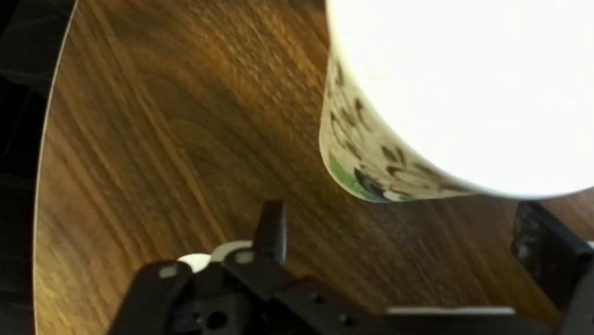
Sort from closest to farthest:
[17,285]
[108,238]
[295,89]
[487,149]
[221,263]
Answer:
[487,149] < [221,263] < [108,238] < [295,89] < [17,285]

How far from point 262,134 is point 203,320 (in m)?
0.107

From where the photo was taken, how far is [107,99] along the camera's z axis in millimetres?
200

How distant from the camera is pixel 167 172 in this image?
19.6cm

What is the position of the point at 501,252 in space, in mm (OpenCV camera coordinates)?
(100, 42, 202)

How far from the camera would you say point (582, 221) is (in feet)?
0.691

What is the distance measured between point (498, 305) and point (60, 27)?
1437 millimetres

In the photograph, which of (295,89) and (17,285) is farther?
(17,285)

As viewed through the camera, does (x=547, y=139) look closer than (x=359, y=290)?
Yes

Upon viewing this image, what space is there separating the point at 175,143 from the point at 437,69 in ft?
0.456

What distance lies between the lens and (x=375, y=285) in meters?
0.193

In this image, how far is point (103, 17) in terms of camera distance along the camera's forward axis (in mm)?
209

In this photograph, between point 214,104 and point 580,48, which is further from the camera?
point 214,104

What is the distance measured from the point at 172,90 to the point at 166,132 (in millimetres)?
21

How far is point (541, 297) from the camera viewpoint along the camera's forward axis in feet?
0.654

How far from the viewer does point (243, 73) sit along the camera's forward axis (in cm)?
21.0

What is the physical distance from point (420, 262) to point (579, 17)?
129mm

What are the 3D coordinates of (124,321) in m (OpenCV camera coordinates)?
(-0.037, 0.033, 0.092)

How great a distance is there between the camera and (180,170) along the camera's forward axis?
197 mm

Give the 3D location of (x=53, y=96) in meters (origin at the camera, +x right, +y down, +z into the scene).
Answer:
(-0.110, -0.032, 0.198)

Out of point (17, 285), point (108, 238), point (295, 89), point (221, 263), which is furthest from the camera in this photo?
point (17, 285)

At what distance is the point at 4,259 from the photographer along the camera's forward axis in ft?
3.798

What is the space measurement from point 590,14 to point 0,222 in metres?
1.388
